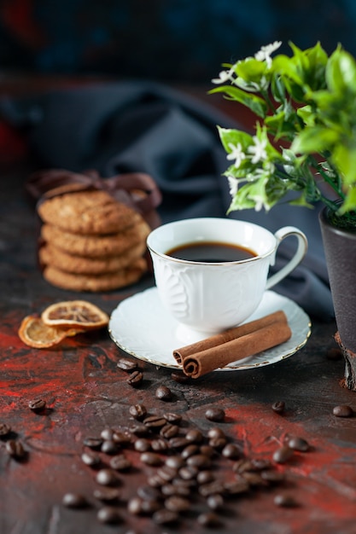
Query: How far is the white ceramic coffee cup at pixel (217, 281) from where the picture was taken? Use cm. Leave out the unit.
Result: 74.7
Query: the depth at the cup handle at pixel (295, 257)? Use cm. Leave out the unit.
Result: 81.0
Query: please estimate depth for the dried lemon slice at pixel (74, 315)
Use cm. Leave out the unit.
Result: 82.6
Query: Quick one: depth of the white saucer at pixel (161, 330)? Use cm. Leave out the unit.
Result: 79.0
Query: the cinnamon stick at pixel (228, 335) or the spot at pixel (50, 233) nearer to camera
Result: cinnamon stick at pixel (228, 335)
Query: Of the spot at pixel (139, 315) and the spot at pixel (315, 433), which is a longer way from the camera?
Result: spot at pixel (139, 315)
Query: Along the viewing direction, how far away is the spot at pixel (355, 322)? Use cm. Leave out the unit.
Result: 71.1
